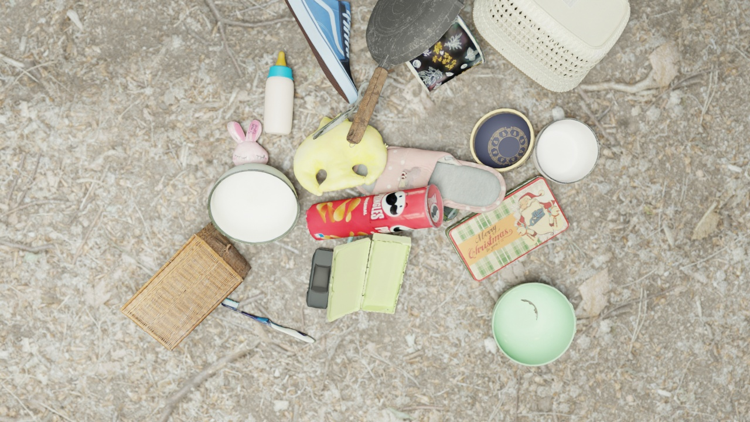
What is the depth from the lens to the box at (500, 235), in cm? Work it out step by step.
Edge pixels: (460, 257), (556, 199)
Real size parallel to the image plane ≈ 20.5 cm
Size in pixels = √((556 − 460)² + (257 − 199)²) = 112 px
Focal length ≈ 540 px
Depth = focal length × real size ÷ size in pixels = 540 × 20.5 ÷ 112 = 98.8 cm
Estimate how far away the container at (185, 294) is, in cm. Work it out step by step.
Edge pixels: (232, 243), (144, 331)
Real size parallel to the image plane ≈ 21.7 cm
Size in pixels = √((232 − 144)² + (331 − 243)²) = 124 px
Depth = focal length × real size ÷ size in pixels = 540 × 21.7 ÷ 124 = 94.5 cm
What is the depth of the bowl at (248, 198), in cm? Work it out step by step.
Edge pixels: (207, 203), (299, 203)
Real size parallel to the image plane ≈ 16.0 cm
Size in pixels = 299 − 207 = 92 px
Depth = focal length × real size ÷ size in pixels = 540 × 16.0 ÷ 92 = 93.9 cm
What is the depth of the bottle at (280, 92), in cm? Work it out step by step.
Edge pixels: (282, 50), (278, 135)
Real size parallel to the image plane ≈ 15.0 cm
Size in pixels = √((282 − 278)² + (135 − 50)²) = 85 px
Depth = focal length × real size ÷ size in pixels = 540 × 15.0 ÷ 85 = 95.3 cm
